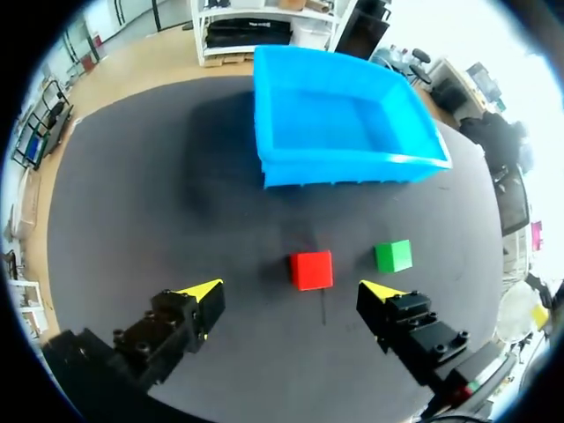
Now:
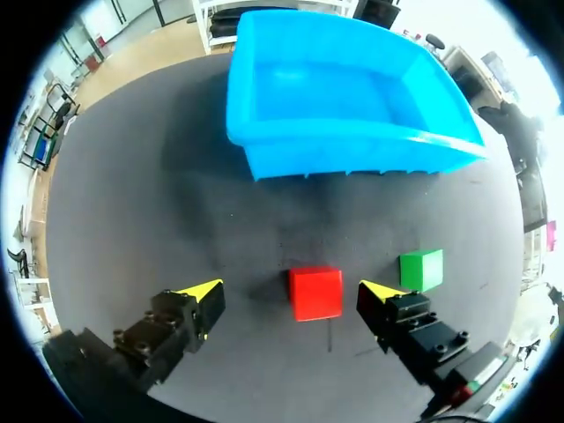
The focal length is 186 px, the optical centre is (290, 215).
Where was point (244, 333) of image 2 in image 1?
[255, 310]
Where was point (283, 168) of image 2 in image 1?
[287, 179]
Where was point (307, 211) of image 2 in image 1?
[303, 212]
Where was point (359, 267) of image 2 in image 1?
[344, 253]
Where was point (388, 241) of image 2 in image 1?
[365, 235]
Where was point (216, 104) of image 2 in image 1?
[228, 123]
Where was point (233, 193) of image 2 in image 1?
[247, 197]
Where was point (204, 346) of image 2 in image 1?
[219, 326]
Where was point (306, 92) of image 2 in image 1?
[302, 118]
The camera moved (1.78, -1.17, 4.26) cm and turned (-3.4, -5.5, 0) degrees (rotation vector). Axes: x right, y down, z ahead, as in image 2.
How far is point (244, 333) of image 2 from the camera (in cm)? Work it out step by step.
Match in image 1: (255, 310)
Lens distortion: too large to triangulate
Depth ≈ 11.8 cm
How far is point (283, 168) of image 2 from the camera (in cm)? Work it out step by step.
Match in image 1: (287, 179)
Lens distortion: small
With the camera's turn undone = (287, 179) rotated by (3.4, 5.5, 0) degrees = (305, 167)
Disparity in x = 305 − 283 = 22 px
Pixels from centre = 305 − 290 = 15 px
Depth = (focal length × move right − pixels from centre × move ahead) / disparity = (186 × 1.78 − 15 × 4.26) / 22 = (331.08 − 63.9) / 22 = 267.18 / 22 = 12.1 cm
